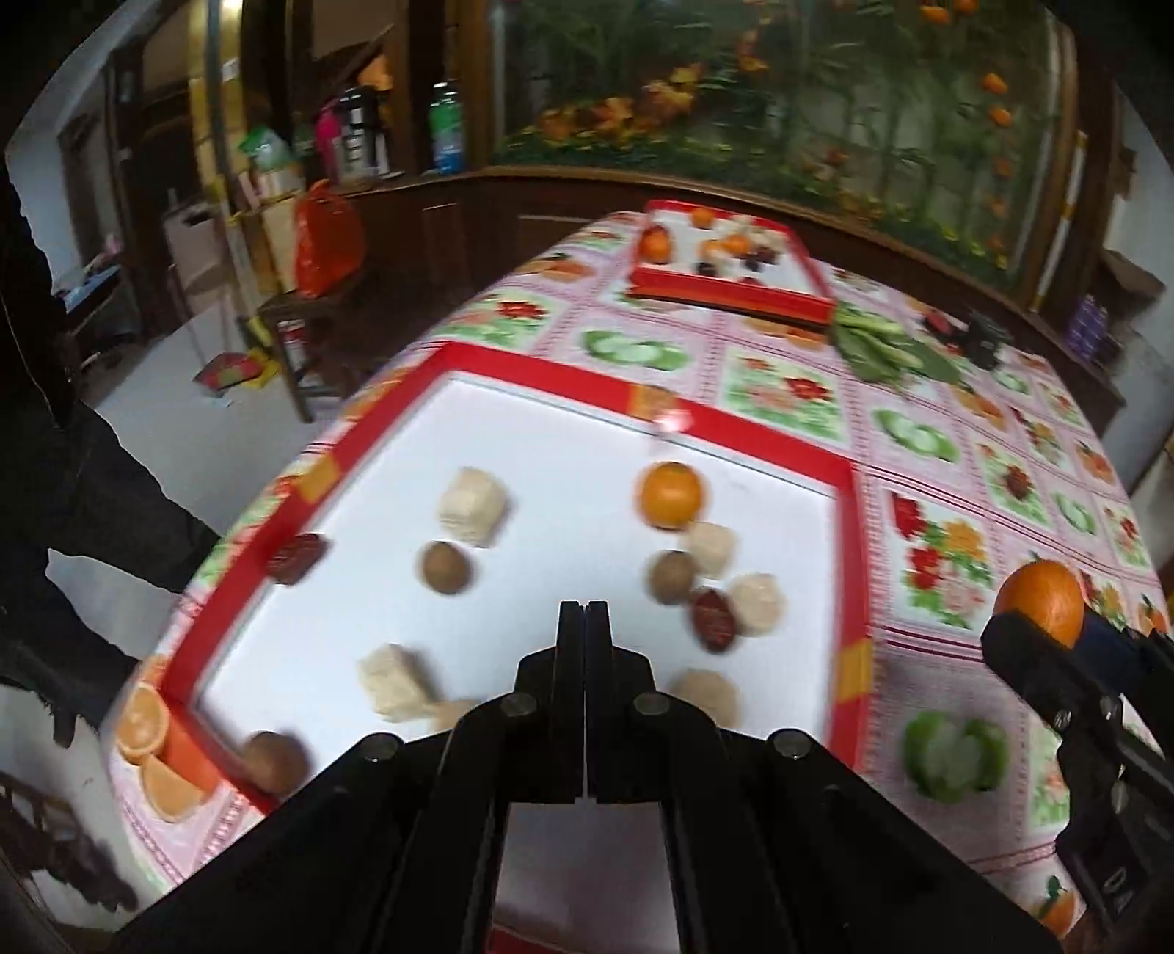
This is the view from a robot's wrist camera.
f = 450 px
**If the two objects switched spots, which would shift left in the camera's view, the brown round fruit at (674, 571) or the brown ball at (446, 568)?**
the brown round fruit

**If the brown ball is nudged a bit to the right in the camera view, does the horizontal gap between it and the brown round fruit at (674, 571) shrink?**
yes

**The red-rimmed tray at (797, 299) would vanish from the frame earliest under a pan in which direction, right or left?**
left

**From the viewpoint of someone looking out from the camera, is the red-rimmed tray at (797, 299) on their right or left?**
right

